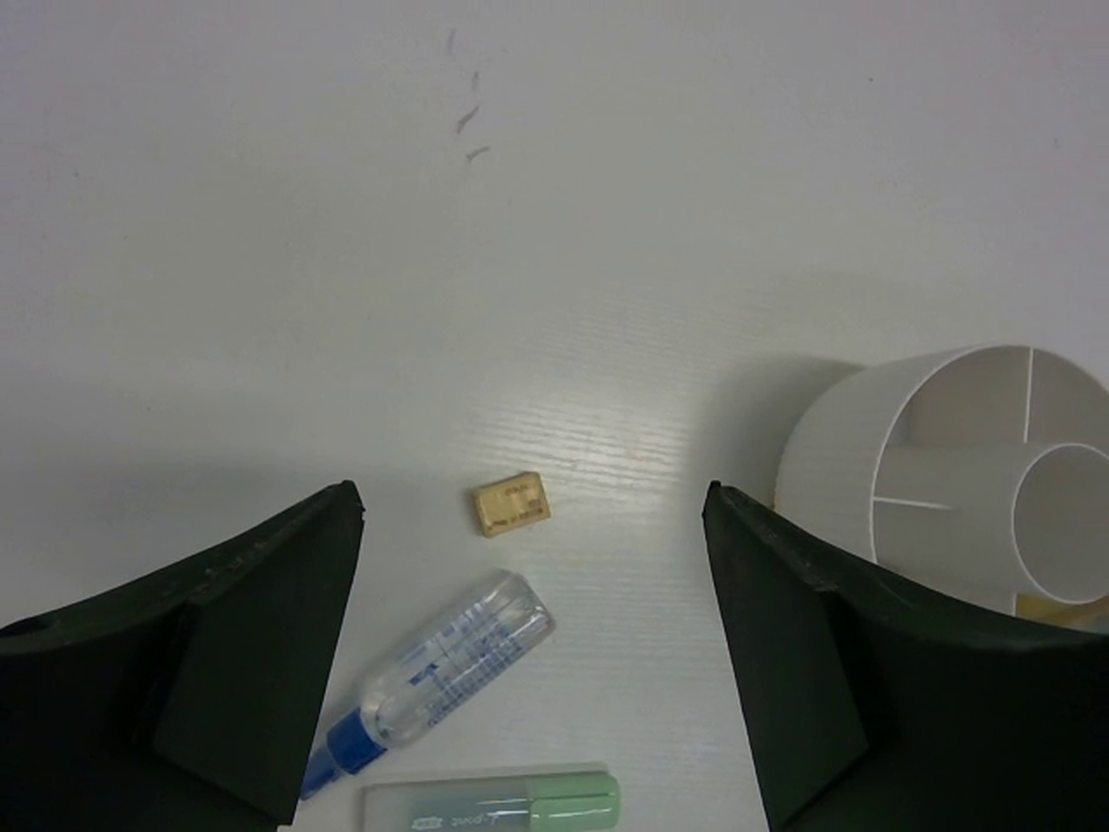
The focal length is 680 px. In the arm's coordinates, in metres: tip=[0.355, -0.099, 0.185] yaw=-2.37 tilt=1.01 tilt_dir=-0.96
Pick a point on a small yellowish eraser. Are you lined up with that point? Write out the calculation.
Small yellowish eraser: pixel (510, 503)
Going straight down, the gripper lands at: (451, 499)
Error right in the picture ~ 0.026 m
Error up in the picture ~ -0.002 m
Picture right, in the arm's axes = (cos(yaw), sin(yaw)) = (cos(-2.37), sin(-2.37)) = (-0.717, -0.697)
Picture up, in the arm's axes = (-sin(yaw), cos(yaw)) = (0.697, -0.717)
Move = error right * picture right + error up * picture up = 0.026 * (-0.717, -0.697) + (-0.002) * (0.697, -0.717) = (-0.020, -0.017) m
Target = tip + move = (0.355, -0.099) + (-0.020, -0.017) = (0.335, -0.116) m
Length of the move = sqrt((-0.020)**2 + (-0.017)**2) = 0.026 m
Lined up (within 0.02 m)? 0.026 >= 0.02, so no
